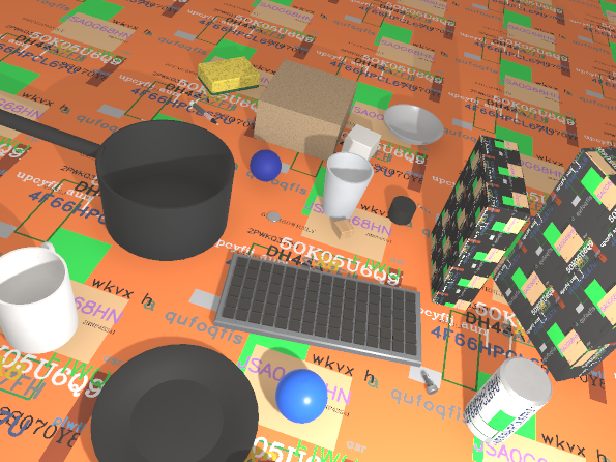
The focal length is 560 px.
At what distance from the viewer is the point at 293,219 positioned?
958mm

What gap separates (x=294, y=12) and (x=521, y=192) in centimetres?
93.6

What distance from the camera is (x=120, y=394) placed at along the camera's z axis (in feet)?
2.243

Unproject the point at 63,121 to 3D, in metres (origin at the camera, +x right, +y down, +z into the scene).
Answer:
(-0.444, -0.198, 1.020)

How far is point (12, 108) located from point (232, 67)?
426 mm

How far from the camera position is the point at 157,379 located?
2.335 feet

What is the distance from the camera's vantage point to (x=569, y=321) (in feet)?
2.587

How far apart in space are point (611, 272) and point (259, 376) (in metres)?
0.477

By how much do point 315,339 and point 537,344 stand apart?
351 millimetres

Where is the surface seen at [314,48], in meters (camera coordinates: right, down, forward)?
(0.015, -0.444, 1.363)

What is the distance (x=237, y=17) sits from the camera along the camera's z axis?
1.398 metres

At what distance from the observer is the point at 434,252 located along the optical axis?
941 mm

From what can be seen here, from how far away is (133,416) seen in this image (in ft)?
2.218

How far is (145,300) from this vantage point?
795 mm

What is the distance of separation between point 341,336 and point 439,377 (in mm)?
153

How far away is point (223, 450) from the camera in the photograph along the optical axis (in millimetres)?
663

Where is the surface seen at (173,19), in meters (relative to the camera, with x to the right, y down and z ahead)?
(-0.320, -0.503, 1.335)

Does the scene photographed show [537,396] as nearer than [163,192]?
Yes

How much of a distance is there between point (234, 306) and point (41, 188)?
1.261ft
